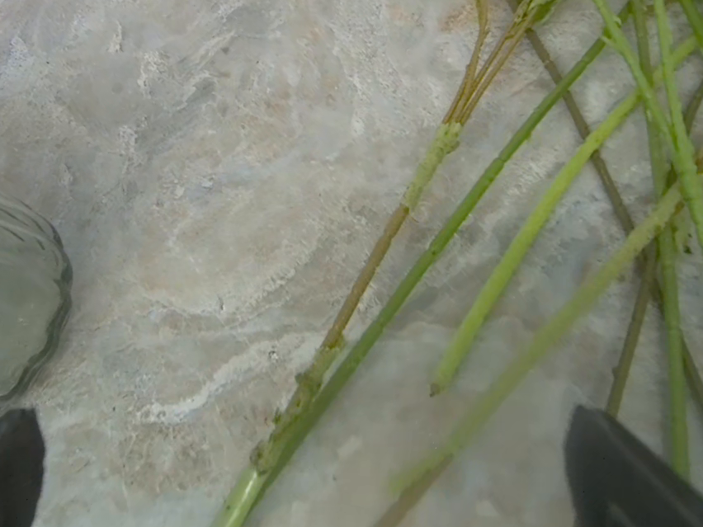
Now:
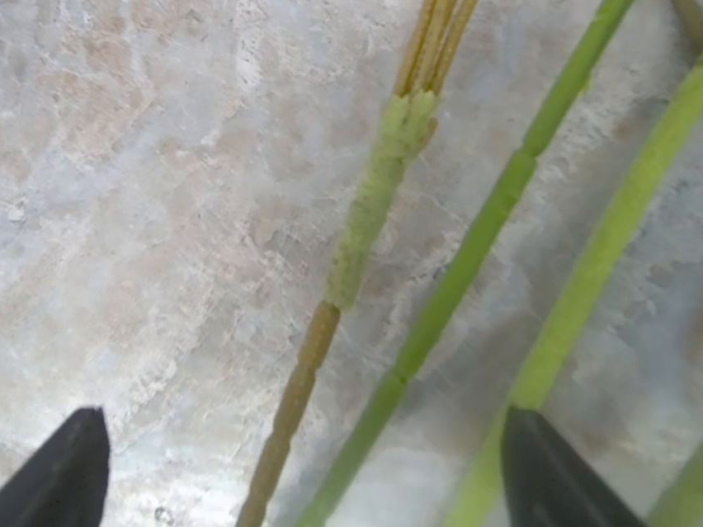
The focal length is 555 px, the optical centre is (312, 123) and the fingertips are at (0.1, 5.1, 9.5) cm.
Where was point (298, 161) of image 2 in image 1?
[380, 172]
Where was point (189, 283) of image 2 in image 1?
[309, 228]
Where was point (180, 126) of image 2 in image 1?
[315, 149]
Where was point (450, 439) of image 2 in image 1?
[450, 318]
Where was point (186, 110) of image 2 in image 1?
[320, 141]
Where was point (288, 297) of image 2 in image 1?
[366, 239]
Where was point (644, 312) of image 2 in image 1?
[556, 260]
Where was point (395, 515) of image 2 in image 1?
[415, 358]
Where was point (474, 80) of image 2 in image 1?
[478, 144]
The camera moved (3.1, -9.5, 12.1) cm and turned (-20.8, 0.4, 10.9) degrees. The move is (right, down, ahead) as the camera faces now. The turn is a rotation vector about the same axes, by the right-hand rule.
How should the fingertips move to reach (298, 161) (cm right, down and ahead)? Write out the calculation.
Match in image 1: (380, 172)
Lens distortion: small
Corrected for the turn = (380, 172) rotated by (20.8, -0.4, -10.9) degrees = (367, -47)
Disparity in y = -47 − 161 = -208 px
Pixels from centre = -47 − 123 = -170 px
Depth = (focal length × move down − pixels from centre × move ahead) ÷ disparity = (555 × (-9.5) − (-170) × 12.1) ÷ (-208) = (-5272.5 − (-2057)) ÷ (-208) = -3215.5 ÷ (-208) = 15.5 cm
Right of the camera = (x − centre x) × depth ÷ focal length = (298 − 312) × 15.5 ÷ 555 = -0.4 cm
Down from the camera = (y − centre y) × depth ÷ focal length = (161 − 123) × 15.5 ÷ 555 = 1.1 cm
From the fingertips = (right, down, depth) − fingertips = (-0.4, 1.1, 15.5) − (0.1, 5.1, 9.5) = (-0.5, -4.0, 6.0) cm
Would closing now pinch that exact spot? no
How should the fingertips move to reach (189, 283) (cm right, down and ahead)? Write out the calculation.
Match in image 1: (309, 228)
Lens distortion: small
Corrected for the turn = (309, 228) rotated by (20.8, -0.4, -10.9) degrees = (306, 25)
Disparity in y = 25 − 283 = -258 px
Pixels from centre = 25 − 123 = -98 px
Depth = (focal length × move down − pixels from centre × move ahead) ÷ disparity = (555 × (-9.5) − (-98) × 12.1) ÷ (-258) = (-5272.5 − (-1185.8)) ÷ (-258) = -4086.7 ÷ (-258) = 15.8 cm
Right of the camera ≈ -3.5 cm
Down from the camera ≈ 4.2 cm
From the fingertips = (right, down, depth) − fingertips = (-3.5, 4.2, 15.8) − (0.1, 5.1, 9.5) = (-3.6, -0.9, 6.3) cm
Would closing now pinch that exact spot? no
